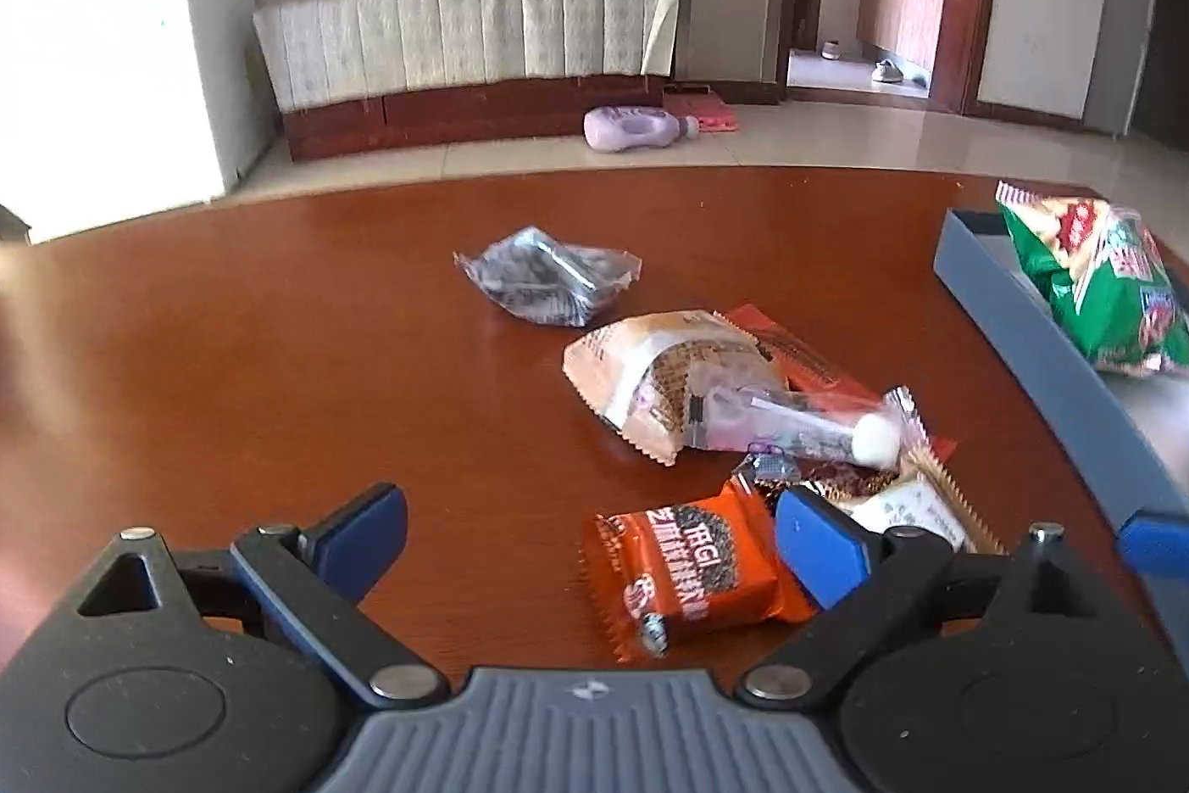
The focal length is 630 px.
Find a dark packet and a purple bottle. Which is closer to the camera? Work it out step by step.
Dark packet: pixel (549, 276), depth ≈ 30.9 cm
Purple bottle: pixel (638, 128), depth ≈ 172.2 cm
Compare the depths: 30.9 < 172.2
Closer to the camera: dark packet
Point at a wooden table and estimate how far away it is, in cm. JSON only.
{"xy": [257, 365], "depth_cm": 30.3}
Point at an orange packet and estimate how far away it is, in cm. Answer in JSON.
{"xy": [693, 573], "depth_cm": 18.0}
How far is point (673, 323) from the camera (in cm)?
26.0
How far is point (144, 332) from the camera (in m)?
0.326
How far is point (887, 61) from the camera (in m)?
2.812
